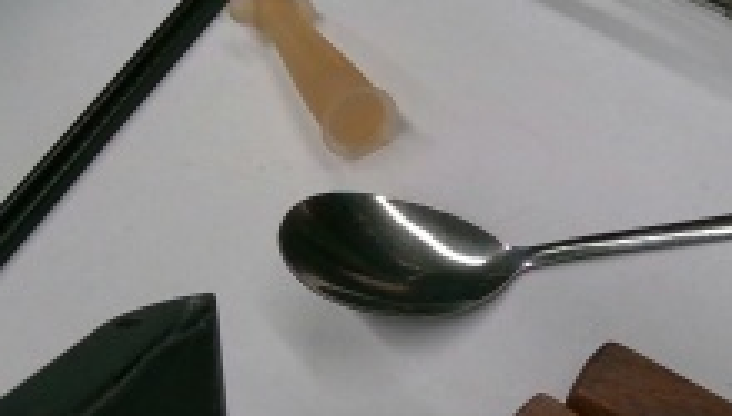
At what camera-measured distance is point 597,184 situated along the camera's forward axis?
0.563 ft

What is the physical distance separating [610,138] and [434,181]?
47 mm

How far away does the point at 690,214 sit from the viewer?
158 mm

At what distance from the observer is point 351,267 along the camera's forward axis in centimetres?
15.0

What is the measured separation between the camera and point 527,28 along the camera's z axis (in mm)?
221

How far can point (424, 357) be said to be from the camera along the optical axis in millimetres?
150

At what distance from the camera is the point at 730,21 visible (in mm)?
202

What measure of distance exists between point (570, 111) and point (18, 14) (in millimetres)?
216

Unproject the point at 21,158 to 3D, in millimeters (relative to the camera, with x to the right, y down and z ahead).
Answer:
(-99, -14, 235)

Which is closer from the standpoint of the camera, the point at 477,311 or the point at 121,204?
the point at 477,311

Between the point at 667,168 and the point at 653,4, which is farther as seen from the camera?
the point at 653,4

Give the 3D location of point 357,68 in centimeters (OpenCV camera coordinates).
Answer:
(-0.1, -4.2, 22.8)

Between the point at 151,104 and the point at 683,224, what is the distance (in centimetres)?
16.3

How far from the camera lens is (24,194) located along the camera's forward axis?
21.7 centimetres

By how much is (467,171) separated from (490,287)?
4.1 centimetres

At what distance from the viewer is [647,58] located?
200 millimetres

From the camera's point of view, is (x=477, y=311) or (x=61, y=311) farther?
(x=61, y=311)
